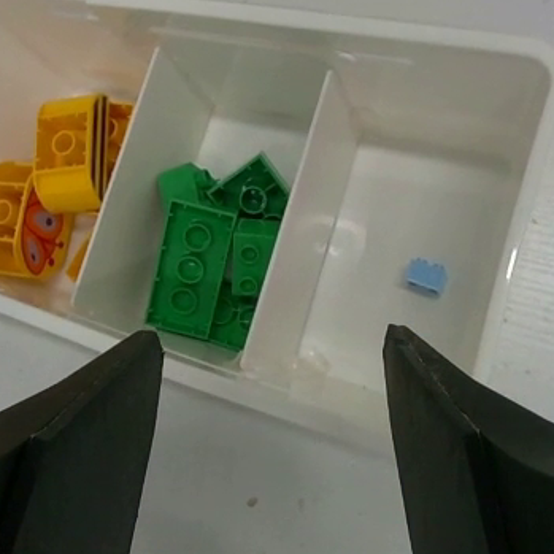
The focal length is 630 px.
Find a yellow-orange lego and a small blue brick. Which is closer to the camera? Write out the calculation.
Yellow-orange lego: at (21, 240), depth ≈ 32.2 cm
Small blue brick: at (426, 277), depth ≈ 27.5 cm
Compare the depths: 27.5 < 32.2
Closer: small blue brick
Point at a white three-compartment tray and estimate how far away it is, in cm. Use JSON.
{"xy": [405, 130], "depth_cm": 29.2}
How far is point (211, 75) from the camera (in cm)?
30.0
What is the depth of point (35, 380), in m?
0.353
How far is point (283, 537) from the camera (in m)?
0.293
